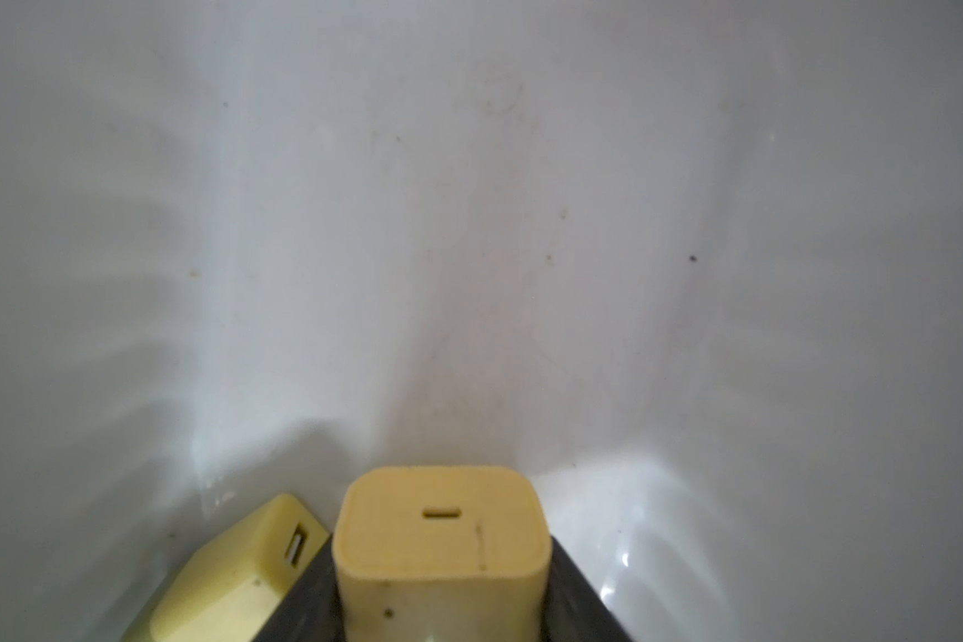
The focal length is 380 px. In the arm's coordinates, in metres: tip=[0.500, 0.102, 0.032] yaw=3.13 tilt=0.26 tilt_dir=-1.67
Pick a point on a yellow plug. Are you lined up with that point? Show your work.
Yellow plug: pixel (441, 539)
Where the gripper would land: (440, 549)
Offset right in the image ~ 0.000 m
Offset up in the image ~ 0.018 m
Image right, in the arm's axes = (cos(yaw), sin(yaw)) = (cos(3.13), sin(3.13)) = (-1.000, 0.012)
Image up, in the arm's axes = (-sin(yaw), cos(yaw)) = (-0.012, -1.000)
Move = offset right * image right + offset up * image up = 0.000 * (-1.000, 0.012) + 0.018 * (-0.012, -1.000) = (0.000, -0.018) m
Goal = tip + move = (0.500, 0.102) + (0.000, -0.018) = (0.500, 0.084) m
Distance to move = sqrt(0.000**2 + (-0.018)**2) = 0.018 m
Lined up (within 0.02 m)? 0.018 < 0.02, so yes
